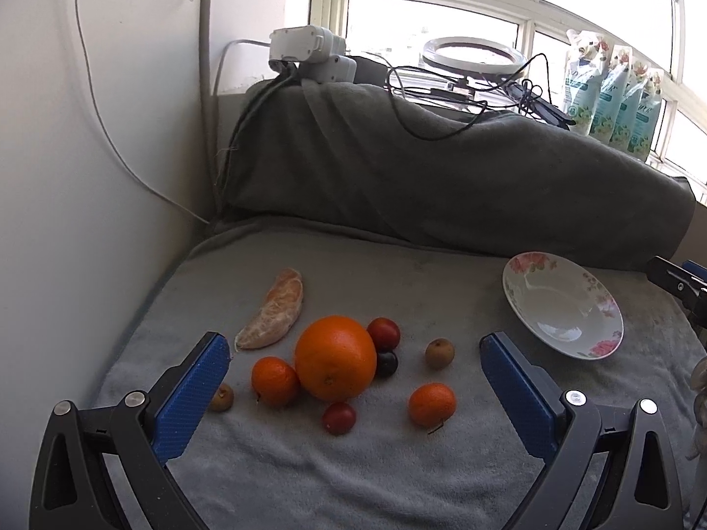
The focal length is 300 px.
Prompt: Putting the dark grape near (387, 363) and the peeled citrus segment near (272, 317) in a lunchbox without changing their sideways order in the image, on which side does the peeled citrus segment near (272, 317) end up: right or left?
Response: left

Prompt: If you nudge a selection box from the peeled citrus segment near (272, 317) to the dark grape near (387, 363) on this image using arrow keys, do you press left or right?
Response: right

